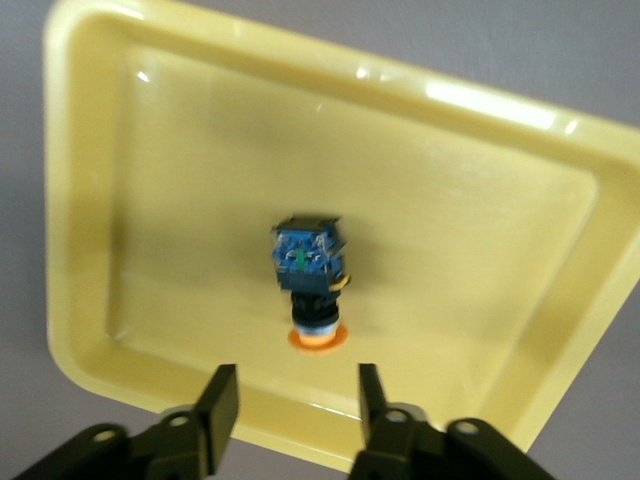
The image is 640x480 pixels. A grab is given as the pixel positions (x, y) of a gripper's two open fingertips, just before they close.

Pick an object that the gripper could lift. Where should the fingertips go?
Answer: [[253, 273], [378, 289]]

